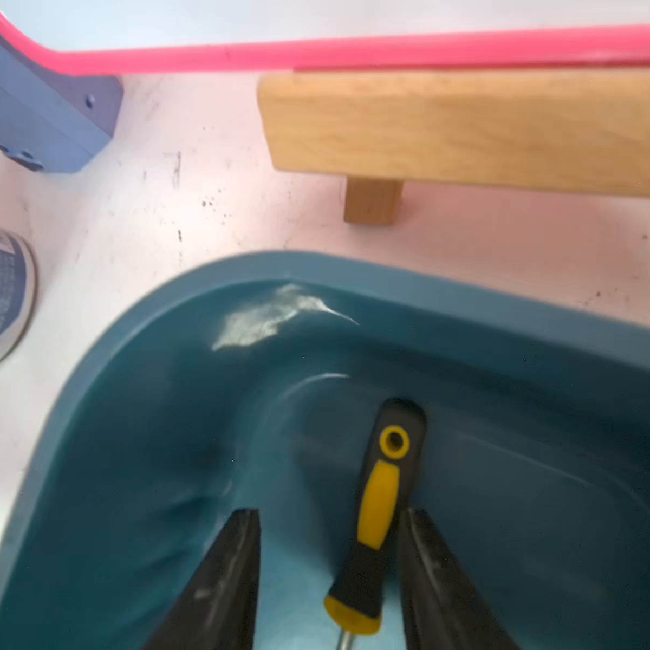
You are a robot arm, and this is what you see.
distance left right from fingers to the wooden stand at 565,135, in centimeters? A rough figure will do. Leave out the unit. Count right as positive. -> 4
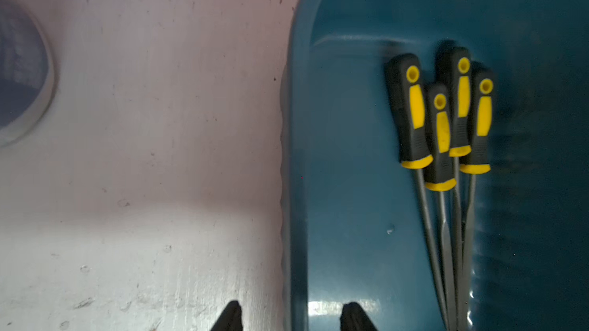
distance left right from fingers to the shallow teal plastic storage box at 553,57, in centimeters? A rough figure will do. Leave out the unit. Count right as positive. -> 14
